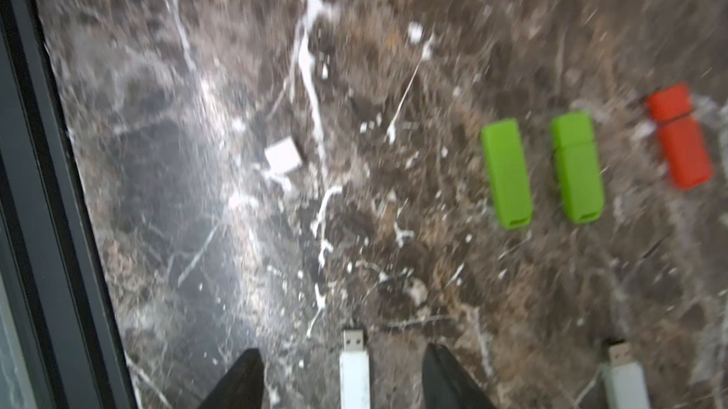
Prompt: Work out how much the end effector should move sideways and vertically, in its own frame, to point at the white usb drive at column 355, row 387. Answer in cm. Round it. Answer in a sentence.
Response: Move the gripper 1 cm to the right and 9 cm down.

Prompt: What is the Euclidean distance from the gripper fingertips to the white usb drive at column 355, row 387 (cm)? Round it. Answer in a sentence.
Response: The gap between the jaw tips and the white usb drive at column 355, row 387 is about 10 cm.

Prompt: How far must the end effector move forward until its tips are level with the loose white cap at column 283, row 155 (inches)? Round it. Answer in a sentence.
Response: Measured along the approach axis, the fingertips are short of the loose white cap at column 283, row 155 by 4 in.

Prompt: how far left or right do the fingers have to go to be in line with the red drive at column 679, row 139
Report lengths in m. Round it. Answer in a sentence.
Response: The lateral offset of the red drive at column 679, row 139 from the gripper fingertips is 0.19 m to the right.

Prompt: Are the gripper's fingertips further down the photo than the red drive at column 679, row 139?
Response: Yes.

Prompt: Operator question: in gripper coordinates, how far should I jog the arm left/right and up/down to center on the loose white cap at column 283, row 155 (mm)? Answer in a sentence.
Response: The gripper should go 38 mm to the left and 33 mm up.

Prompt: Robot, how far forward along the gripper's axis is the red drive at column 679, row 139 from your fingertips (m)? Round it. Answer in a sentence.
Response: Measured along the approach axis, the fingertips are short of the red drive at column 679, row 139 by 0.10 m.

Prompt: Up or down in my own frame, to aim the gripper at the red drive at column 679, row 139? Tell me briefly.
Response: Shift up.

